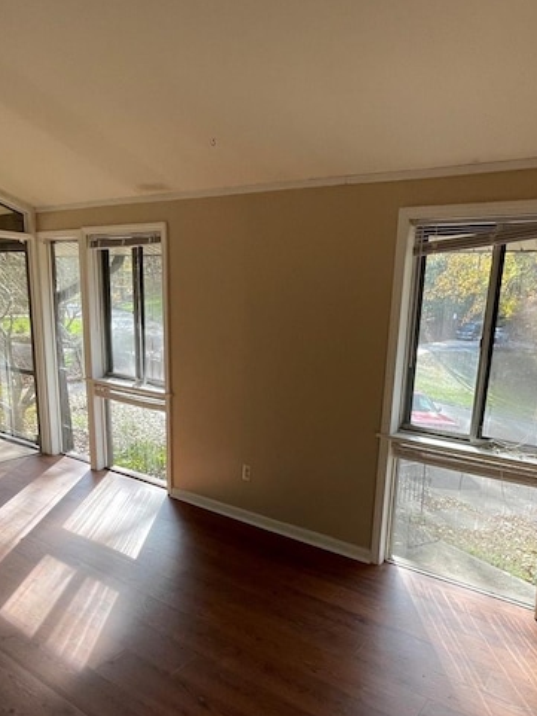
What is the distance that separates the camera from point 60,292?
15.4 ft

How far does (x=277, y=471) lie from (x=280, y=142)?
6.47 feet

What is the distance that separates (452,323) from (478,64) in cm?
119

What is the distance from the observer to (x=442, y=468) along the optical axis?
2.71m

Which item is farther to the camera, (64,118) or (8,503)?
(8,503)

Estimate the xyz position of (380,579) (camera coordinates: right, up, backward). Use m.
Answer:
(0.67, -1.33, -2.74)

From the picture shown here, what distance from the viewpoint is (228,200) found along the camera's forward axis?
3410 mm

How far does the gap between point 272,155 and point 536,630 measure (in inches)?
112

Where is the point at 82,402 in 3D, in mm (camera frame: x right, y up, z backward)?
(-1678, -462, -4668)

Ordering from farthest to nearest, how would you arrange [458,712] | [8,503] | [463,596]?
[8,503], [463,596], [458,712]

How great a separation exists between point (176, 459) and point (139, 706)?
2200 millimetres

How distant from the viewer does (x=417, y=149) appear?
2500mm

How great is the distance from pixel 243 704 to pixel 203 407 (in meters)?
2.18

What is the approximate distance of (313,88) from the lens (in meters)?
2.27

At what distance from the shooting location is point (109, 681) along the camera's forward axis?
1967 millimetres

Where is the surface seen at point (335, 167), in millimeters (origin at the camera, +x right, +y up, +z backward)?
(381, 994, -2846)

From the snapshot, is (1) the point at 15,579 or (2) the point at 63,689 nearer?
(2) the point at 63,689

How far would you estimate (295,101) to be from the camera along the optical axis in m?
2.38

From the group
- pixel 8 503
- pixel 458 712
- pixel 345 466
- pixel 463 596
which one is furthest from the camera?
pixel 8 503

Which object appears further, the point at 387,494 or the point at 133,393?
the point at 133,393

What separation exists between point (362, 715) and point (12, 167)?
412 centimetres

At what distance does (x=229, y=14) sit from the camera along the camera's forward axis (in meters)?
1.98

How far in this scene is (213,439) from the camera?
369 centimetres
